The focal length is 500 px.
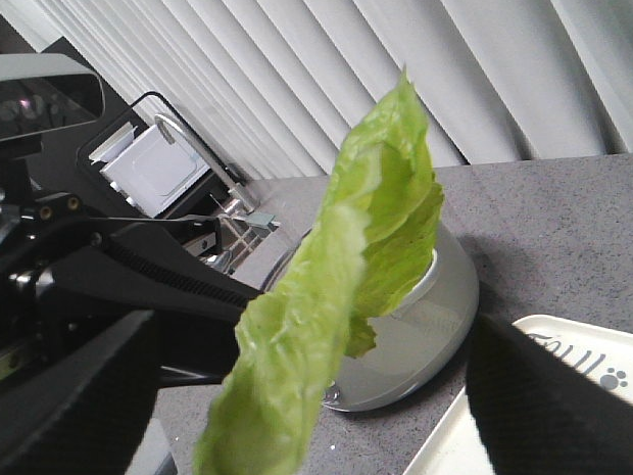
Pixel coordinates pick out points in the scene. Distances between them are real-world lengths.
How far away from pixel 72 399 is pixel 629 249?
0.538 meters

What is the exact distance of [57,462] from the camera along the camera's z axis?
7.7 centimetres

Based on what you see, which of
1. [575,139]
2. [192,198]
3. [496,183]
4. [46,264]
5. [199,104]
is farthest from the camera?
[192,198]

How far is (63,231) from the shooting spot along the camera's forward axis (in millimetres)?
191

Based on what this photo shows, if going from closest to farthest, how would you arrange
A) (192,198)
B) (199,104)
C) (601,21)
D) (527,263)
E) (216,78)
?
(601,21), (527,263), (216,78), (199,104), (192,198)

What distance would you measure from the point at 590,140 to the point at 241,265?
79.2 centimetres

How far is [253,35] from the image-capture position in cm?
99.5

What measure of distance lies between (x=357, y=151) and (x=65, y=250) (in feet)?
0.400

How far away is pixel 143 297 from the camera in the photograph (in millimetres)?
166

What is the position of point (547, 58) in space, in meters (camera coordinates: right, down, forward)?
(0.273, -0.212, 0.597)

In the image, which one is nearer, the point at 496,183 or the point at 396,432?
the point at 396,432

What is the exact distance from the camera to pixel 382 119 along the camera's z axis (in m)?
0.138

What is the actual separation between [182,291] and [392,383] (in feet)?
1.233

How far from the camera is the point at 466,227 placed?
70.9 centimetres

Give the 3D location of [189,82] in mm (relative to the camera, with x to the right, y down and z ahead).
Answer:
(-366, -448, 1455)

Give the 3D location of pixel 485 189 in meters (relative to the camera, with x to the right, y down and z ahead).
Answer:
(0.251, -0.071, 0.754)

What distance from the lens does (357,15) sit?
78.1cm

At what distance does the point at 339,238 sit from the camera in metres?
0.120

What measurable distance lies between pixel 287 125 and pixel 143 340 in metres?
1.167

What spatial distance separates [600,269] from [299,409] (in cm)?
48.1

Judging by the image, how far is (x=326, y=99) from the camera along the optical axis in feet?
3.352

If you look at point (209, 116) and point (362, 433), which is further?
point (209, 116)

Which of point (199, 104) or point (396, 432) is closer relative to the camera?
point (396, 432)
